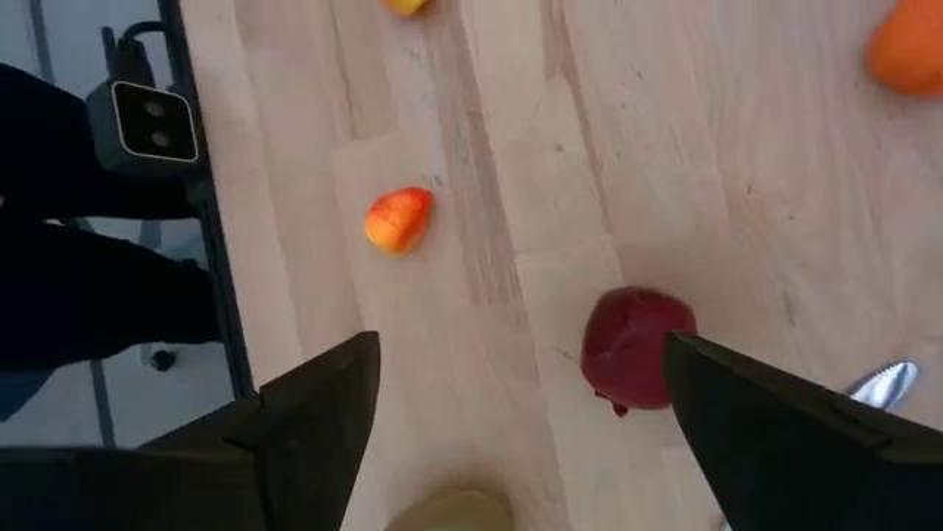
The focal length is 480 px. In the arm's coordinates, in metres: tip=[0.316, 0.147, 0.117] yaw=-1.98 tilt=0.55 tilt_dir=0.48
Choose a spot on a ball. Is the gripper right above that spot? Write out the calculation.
Ball: pixel (637, 348)
Spot straight below the gripper: (594, 311)
Offset right in the image ≈ 0.017 m
Offset up in the image ≈ -0.012 m
Image right, in the arm's axes = (cos(yaw), sin(yaw)) = (cos(-1.98), sin(-1.98)) = (-0.398, -0.917)
Image up, in the arm's axes = (-sin(yaw), cos(yaw)) = (0.917, -0.398)
Move = offset right × image right + offset up × image up = 0.017 × (-0.398, -0.917) + (-0.012) × (0.917, -0.398) = (-0.018, -0.011) m
Target = tip + move = (0.316, 0.147) + (-0.018, -0.011) = (0.298, 0.136) m
Distance to move = √((-0.018)² + (-0.011)²) = 0.021 m
Lined up (within 0.02 m)? 0.021 ≥ 0.02, so no
